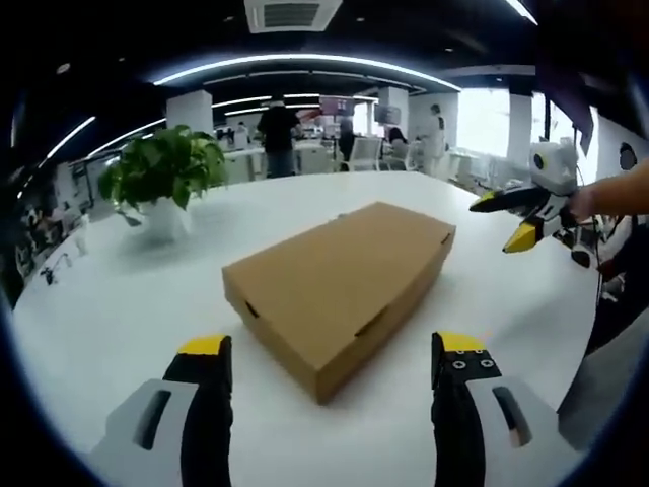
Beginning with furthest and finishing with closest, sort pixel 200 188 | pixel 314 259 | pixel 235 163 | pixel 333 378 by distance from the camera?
pixel 235 163, pixel 200 188, pixel 314 259, pixel 333 378

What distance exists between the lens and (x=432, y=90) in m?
4.602

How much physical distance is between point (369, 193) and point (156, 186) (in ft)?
2.190

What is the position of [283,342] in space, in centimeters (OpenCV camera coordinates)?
(-3.5, 7.3, 14.1)

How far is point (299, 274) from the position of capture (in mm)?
203

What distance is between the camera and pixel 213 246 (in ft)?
1.428

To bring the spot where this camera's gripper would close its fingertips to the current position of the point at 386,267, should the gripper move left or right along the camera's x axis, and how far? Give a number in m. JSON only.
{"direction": "right", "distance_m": 0.058}

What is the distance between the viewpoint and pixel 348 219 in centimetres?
31.7

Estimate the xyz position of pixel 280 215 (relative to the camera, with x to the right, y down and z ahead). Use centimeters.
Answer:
(-14.3, -7.3, 57.8)

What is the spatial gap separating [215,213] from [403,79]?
20.248 ft

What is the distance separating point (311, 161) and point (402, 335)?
306.6 cm

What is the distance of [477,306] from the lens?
263 mm

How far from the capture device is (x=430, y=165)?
10.861 feet

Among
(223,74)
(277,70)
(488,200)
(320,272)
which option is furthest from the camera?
(277,70)

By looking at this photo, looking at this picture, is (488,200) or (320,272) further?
(488,200)

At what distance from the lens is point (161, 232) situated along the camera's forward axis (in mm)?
431

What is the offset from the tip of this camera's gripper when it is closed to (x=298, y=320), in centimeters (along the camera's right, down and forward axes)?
(-2.3, 0.9, 3.0)

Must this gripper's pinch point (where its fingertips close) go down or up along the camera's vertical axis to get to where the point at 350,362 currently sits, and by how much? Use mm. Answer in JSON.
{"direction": "down", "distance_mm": 49}

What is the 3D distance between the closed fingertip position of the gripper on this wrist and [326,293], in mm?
57

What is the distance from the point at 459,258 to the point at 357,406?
345mm

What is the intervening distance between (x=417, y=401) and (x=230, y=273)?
0.232 meters

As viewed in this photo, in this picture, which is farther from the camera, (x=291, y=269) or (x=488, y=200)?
(x=488, y=200)

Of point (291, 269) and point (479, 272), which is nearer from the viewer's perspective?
point (291, 269)

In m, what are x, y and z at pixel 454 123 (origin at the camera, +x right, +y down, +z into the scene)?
(3.152, -3.048, 4.228)

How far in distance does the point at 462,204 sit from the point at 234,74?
534.9 cm

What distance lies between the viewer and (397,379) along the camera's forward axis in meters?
0.184

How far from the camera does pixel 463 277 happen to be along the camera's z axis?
1.071 ft
